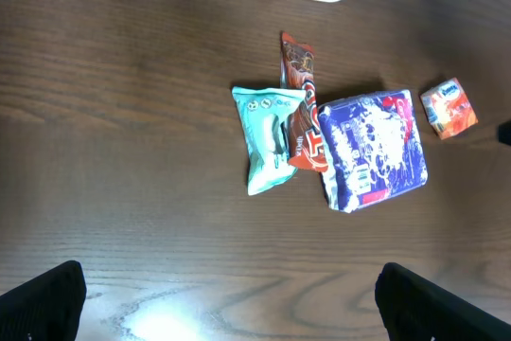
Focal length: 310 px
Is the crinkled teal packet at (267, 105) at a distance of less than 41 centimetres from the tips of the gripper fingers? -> Yes
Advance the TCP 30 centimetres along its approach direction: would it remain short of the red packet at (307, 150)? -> No
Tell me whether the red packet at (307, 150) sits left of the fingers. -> No
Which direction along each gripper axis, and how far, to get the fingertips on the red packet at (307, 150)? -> 8.6 centimetres right, 5.6 centimetres down, 24.3 centimetres forward
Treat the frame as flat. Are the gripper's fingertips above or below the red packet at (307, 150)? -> Below
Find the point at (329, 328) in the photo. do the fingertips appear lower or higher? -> Higher
